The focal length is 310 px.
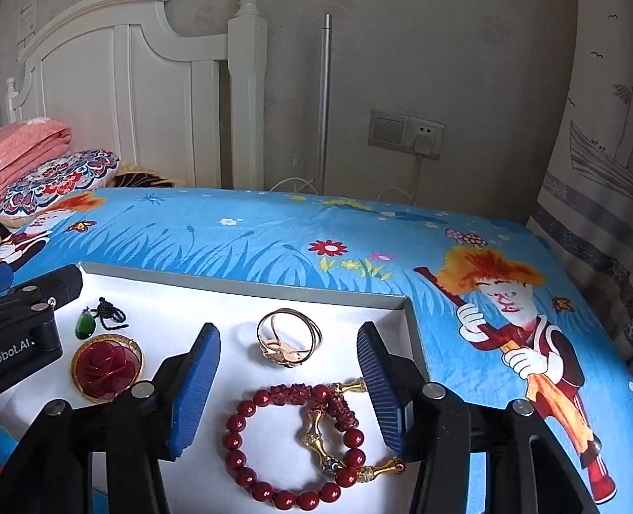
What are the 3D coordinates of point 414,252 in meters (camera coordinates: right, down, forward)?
(0.112, -0.005, 0.346)

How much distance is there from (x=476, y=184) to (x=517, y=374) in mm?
592

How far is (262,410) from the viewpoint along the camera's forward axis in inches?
6.82

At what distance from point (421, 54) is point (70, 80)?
1.170 meters

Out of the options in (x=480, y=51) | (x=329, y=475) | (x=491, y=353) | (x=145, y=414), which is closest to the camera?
(x=145, y=414)

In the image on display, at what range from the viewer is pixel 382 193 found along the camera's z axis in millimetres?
759

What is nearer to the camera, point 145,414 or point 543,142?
point 145,414

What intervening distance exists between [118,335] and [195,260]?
12.6 centimetres

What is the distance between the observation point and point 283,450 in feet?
0.502

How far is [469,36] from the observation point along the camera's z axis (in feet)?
1.661

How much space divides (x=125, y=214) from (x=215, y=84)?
1.614 ft

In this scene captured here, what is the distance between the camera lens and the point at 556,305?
28.0 centimetres

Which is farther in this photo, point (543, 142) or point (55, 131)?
point (55, 131)

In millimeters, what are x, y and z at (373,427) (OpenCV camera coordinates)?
(37, 104, 169)

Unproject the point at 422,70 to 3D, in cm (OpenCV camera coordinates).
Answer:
(24.6, -41.4, 58.4)

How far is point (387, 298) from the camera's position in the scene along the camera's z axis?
229 mm

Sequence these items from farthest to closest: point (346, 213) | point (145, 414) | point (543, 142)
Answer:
point (543, 142)
point (346, 213)
point (145, 414)

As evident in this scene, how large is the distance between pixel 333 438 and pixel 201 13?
36.75 inches

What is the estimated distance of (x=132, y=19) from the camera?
596mm

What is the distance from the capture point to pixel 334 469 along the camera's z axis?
0.138m

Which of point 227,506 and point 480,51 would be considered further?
point 480,51

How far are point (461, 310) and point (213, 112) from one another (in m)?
0.731

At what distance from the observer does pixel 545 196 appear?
0.437m
